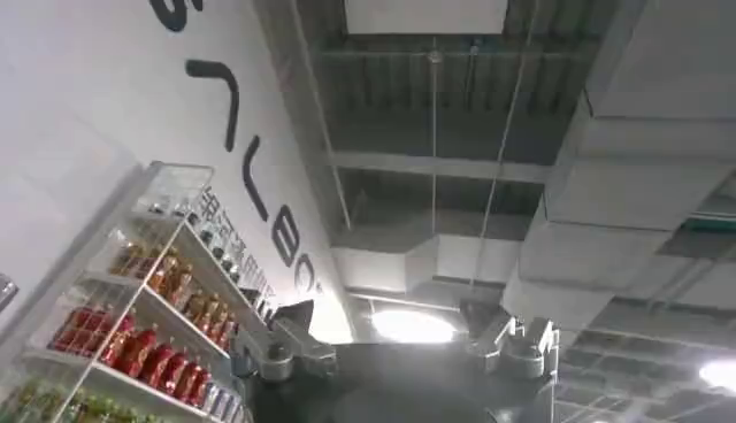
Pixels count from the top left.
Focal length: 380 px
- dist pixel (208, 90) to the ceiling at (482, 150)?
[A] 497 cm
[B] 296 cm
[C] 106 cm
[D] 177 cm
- B
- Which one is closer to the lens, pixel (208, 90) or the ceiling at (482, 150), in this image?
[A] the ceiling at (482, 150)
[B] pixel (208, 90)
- B
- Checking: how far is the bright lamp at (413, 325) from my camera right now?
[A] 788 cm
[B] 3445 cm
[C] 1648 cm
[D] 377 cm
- A
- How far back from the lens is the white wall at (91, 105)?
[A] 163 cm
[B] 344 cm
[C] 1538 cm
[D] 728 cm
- A
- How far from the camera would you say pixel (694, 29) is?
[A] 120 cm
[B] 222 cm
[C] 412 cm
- B
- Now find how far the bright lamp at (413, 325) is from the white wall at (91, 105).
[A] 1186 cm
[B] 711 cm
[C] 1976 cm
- B
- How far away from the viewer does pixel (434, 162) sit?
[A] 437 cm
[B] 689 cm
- A
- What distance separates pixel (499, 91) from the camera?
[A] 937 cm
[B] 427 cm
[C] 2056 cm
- B
